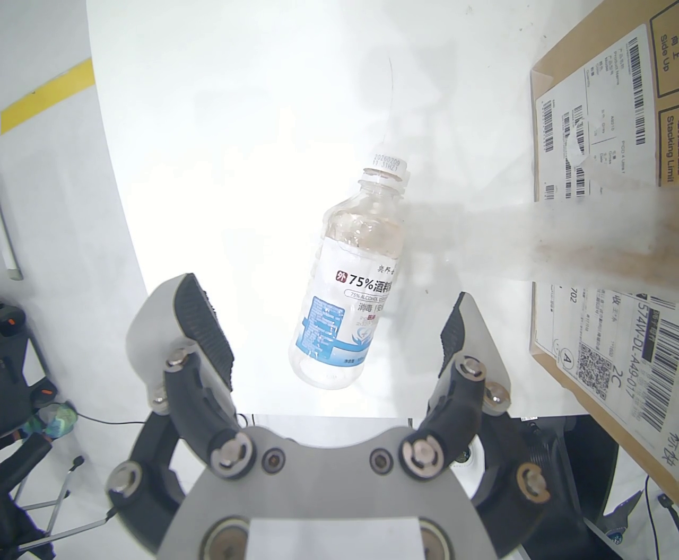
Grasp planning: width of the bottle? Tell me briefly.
Roughly 57 millimetres.
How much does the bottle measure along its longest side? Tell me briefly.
Somewhere around 173 millimetres.
